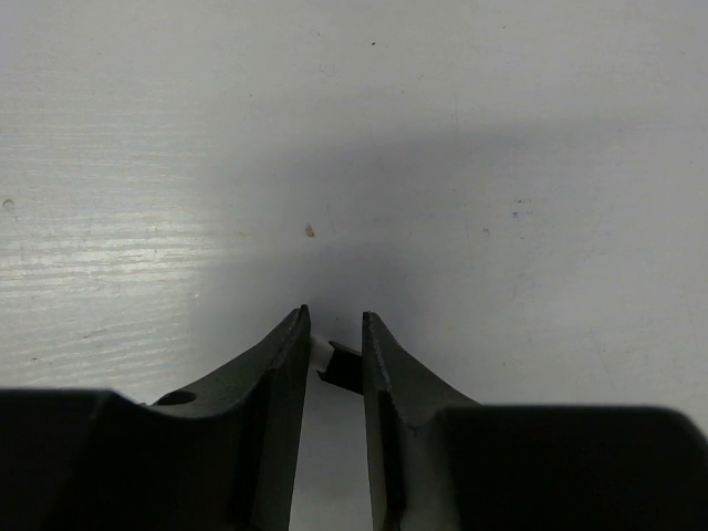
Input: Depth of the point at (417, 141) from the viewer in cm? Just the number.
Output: 15.4
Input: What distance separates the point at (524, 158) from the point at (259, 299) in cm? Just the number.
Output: 11.2
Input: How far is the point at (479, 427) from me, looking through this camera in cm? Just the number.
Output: 3.2
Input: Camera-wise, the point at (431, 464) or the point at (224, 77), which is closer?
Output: point at (431, 464)
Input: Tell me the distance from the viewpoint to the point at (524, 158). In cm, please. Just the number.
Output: 16.4
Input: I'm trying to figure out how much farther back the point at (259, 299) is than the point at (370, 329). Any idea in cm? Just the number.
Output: 2.4
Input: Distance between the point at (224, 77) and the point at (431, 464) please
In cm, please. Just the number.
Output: 13.4
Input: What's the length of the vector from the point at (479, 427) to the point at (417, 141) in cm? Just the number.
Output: 13.5
